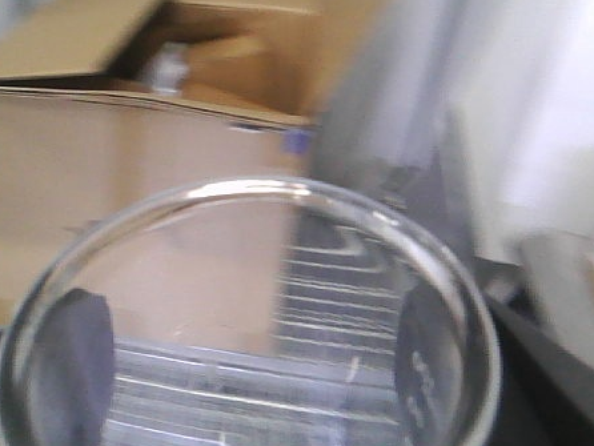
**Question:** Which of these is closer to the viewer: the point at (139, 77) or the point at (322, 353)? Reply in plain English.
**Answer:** Of the point at (322, 353) and the point at (139, 77), the one nearer the lens is the point at (322, 353).

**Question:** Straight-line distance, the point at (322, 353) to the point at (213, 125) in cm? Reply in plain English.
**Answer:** The distance of the point at (322, 353) from the point at (213, 125) is about 75.0 cm.

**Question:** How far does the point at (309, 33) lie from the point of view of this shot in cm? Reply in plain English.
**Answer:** The point at (309, 33) lies at roughly 125.2 cm from the camera.

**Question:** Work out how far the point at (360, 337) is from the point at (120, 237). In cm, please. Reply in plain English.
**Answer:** A straight line from the point at (360, 337) to the point at (120, 237) would be 4.6 cm long.

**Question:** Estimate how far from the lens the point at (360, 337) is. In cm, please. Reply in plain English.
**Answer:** The image puts the point at (360, 337) at a depth of 12.1 cm.

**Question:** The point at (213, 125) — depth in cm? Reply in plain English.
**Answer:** In camera coordinates, the point at (213, 125) has a depth of 84.7 cm.

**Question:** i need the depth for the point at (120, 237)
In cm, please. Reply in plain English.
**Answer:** The camera's distance to the point at (120, 237) comes out to 10.6 cm.

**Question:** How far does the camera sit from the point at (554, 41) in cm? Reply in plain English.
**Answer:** The camera depth at the point at (554, 41) is 129.4 cm.

